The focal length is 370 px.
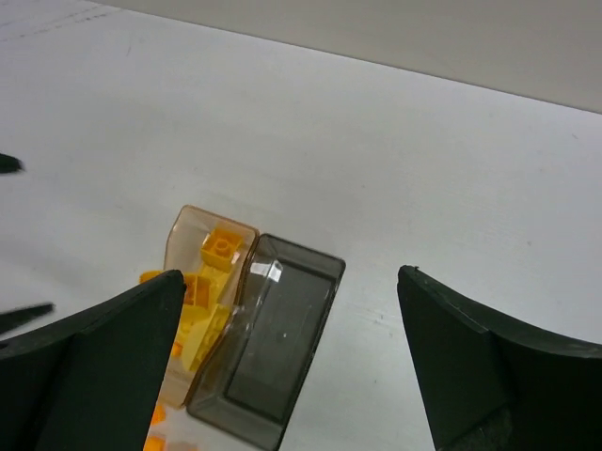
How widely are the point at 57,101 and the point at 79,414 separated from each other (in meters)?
0.53

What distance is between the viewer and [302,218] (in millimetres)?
395

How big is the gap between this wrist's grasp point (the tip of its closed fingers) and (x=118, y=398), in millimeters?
73

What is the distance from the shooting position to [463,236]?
370 mm

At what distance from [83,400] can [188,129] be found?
40.7cm

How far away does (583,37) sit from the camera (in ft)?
1.06

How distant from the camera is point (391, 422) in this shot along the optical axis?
327mm

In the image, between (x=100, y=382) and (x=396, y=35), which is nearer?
(x=100, y=382)

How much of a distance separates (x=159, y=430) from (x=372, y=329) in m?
0.22

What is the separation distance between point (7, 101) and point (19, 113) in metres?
0.03

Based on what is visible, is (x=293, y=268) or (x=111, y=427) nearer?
(x=111, y=427)

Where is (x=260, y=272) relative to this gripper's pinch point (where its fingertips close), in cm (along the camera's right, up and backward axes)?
(-3.9, -2.7, -23.3)

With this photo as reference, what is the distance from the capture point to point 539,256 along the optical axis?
35.6cm

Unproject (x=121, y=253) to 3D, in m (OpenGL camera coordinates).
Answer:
(-0.199, -0.027, -0.407)

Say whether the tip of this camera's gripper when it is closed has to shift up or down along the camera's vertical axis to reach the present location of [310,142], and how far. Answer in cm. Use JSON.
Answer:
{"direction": "up", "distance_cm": 11.7}

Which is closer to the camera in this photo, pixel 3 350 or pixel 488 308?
pixel 3 350

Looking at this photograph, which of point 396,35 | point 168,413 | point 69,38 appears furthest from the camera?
point 69,38

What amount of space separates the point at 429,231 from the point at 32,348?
1.159 ft

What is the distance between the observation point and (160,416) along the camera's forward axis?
346 mm

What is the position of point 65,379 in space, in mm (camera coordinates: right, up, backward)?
(-49, -31, -76)

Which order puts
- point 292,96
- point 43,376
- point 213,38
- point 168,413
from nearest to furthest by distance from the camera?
point 43,376, point 168,413, point 292,96, point 213,38

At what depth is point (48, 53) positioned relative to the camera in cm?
51.4

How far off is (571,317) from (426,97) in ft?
0.88

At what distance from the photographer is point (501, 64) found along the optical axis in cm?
38.0

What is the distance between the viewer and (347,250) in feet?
1.24

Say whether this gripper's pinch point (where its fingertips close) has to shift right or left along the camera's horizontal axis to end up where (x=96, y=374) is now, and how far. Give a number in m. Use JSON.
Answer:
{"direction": "left", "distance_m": 0.044}

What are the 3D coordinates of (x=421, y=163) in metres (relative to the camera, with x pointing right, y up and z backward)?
(0.128, 0.070, -0.399)
